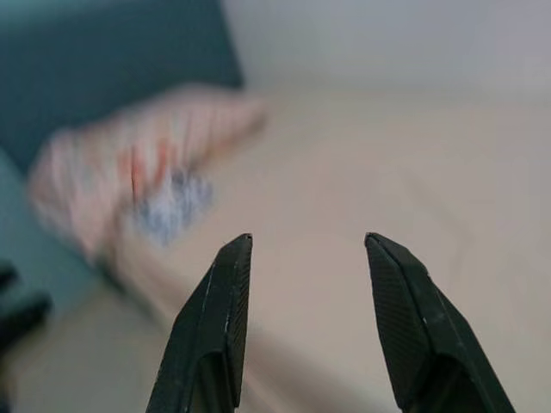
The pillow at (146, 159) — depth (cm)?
87.6
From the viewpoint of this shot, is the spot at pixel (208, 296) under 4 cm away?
Nope.
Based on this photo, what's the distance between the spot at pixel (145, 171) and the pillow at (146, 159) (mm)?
35
